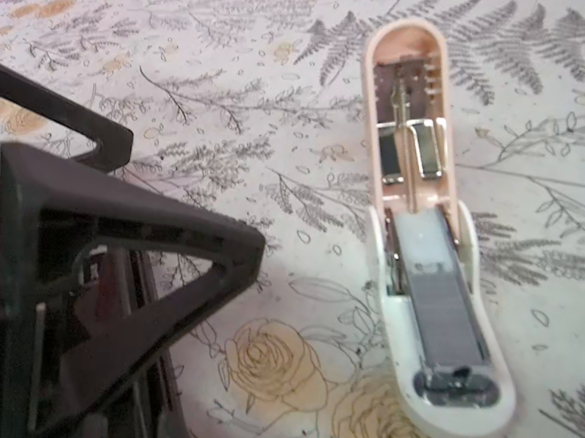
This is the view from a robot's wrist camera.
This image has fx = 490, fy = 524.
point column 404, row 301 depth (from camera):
6.7 in.
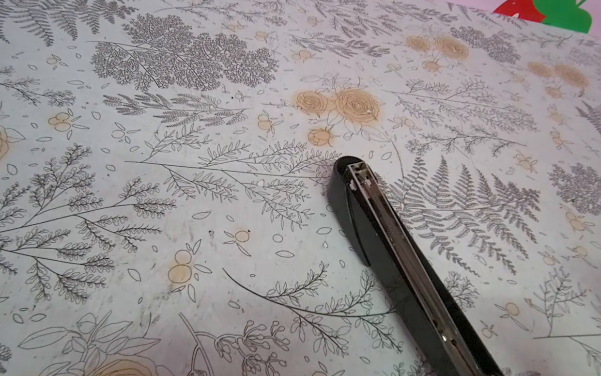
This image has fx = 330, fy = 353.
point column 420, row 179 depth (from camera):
10.2 in.
